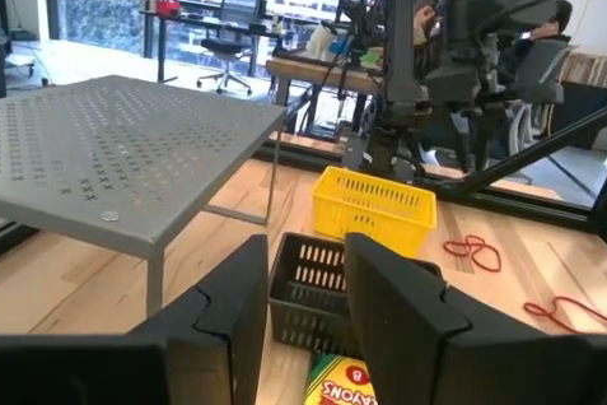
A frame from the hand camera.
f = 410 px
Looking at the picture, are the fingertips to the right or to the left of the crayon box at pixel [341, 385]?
left
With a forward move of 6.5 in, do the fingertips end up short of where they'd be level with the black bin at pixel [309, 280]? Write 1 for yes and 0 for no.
1
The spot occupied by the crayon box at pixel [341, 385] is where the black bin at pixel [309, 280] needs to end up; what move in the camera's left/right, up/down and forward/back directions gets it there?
right by 0.6 in, down by 2.0 in, back by 4.5 in
